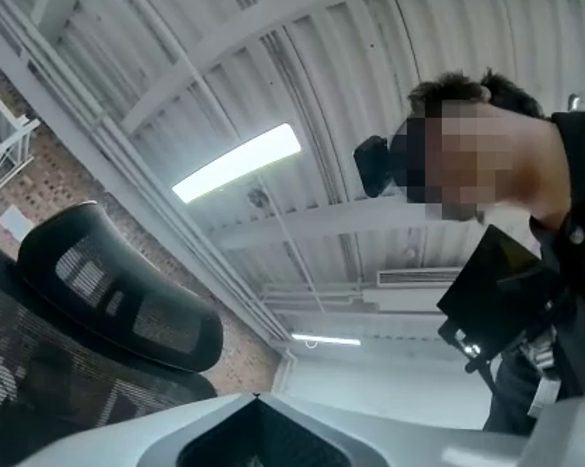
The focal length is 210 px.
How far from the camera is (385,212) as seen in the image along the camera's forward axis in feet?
6.280

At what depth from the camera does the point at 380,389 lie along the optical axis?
3.022 meters

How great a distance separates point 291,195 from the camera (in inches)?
88.23

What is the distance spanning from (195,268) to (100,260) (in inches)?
107.55

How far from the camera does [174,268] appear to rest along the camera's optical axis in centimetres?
240.9

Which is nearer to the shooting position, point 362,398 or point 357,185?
point 357,185

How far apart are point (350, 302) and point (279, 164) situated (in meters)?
1.892

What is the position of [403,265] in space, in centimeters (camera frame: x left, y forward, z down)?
(-133.9, 248.0, 33.9)

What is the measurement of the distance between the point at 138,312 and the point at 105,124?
2.272m

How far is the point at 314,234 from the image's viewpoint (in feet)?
7.150

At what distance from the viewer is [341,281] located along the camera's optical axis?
115.53 inches

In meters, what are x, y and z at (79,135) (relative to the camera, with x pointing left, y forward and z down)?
(2.079, 1.526, -1.180)

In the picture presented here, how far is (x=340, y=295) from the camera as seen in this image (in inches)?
106.09

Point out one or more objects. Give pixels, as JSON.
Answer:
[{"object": "chair", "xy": [7, 372]}]

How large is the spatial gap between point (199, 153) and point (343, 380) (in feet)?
13.830

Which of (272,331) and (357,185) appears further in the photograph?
(272,331)

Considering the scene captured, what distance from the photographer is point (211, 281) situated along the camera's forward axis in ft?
9.430

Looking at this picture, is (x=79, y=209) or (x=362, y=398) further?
(x=362, y=398)
